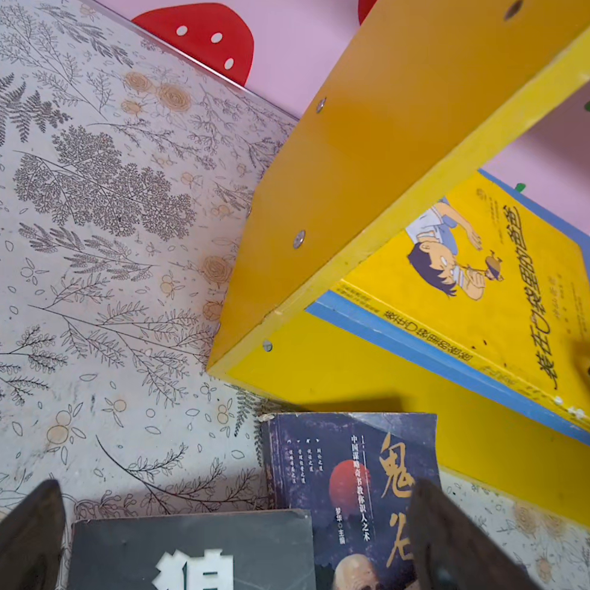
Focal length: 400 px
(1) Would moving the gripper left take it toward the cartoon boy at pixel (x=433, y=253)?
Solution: no
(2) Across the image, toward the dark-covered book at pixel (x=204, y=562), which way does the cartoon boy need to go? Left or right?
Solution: left
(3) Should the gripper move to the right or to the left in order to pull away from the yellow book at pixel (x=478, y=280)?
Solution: left
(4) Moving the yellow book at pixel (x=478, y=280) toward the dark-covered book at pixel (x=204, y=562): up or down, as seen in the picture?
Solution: down
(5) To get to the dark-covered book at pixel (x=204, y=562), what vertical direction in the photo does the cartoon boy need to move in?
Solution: down
